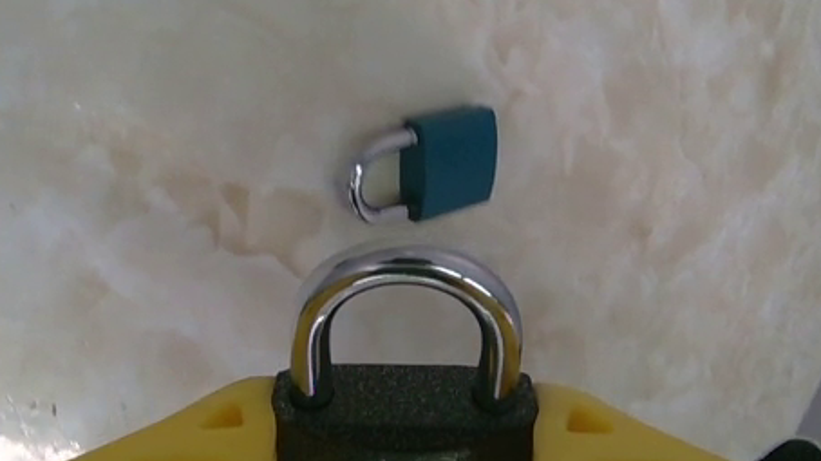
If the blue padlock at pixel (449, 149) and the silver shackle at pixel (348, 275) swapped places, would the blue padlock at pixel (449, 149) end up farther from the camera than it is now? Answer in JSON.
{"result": "no"}
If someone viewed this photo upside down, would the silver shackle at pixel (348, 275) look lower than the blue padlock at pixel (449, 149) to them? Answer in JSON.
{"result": "no"}
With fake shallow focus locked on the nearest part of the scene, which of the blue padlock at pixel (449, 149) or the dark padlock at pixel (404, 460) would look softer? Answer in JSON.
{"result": "the blue padlock"}
